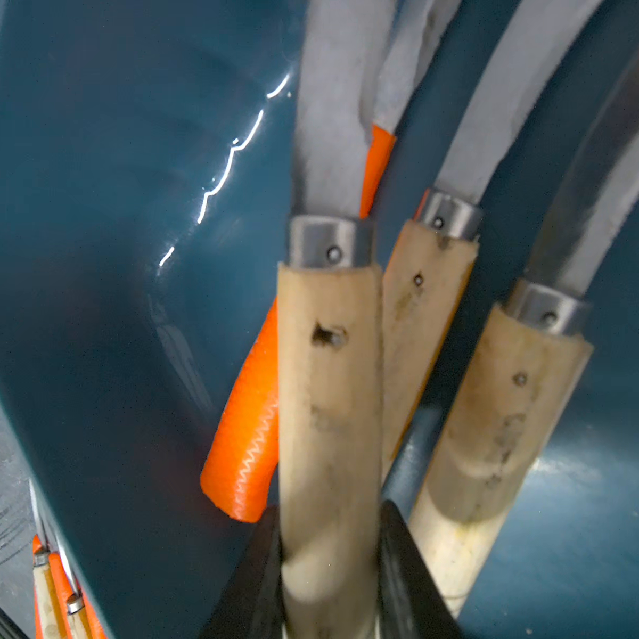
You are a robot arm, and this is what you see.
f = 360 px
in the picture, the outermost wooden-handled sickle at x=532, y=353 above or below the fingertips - above
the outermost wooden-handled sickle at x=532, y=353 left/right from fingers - right by 4 cm
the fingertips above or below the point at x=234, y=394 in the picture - below
